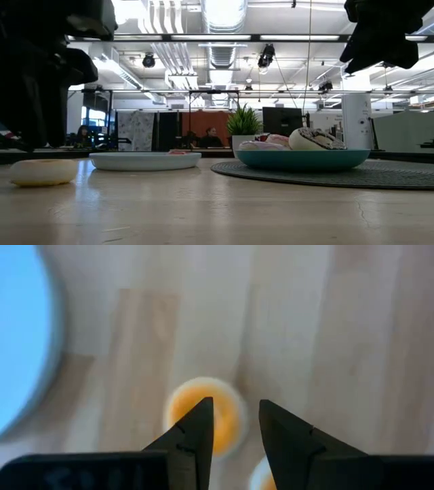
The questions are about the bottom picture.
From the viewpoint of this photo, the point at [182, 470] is 3.9 centimetres away.
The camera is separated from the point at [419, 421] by 13.6 centimetres.
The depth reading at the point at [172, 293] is 14.3 centimetres.
